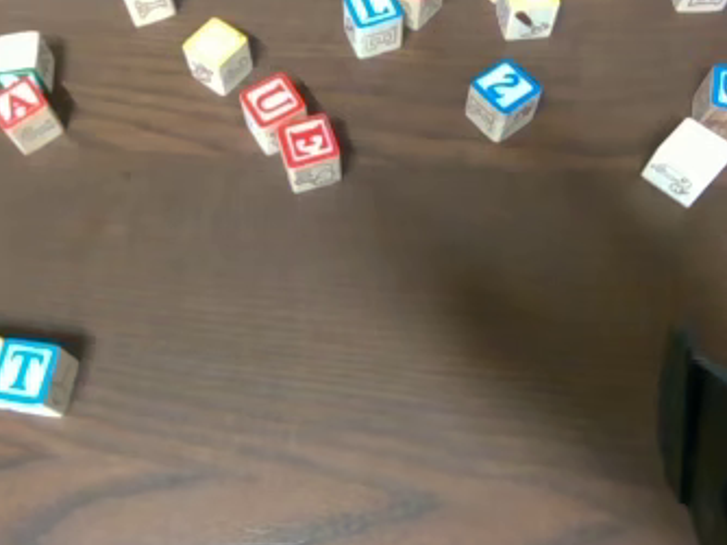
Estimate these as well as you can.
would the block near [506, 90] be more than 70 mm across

no

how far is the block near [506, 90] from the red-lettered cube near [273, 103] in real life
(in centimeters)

13.4 cm

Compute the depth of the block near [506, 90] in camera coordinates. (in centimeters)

40.4 cm

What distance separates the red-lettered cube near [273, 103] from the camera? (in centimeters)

41.3 cm

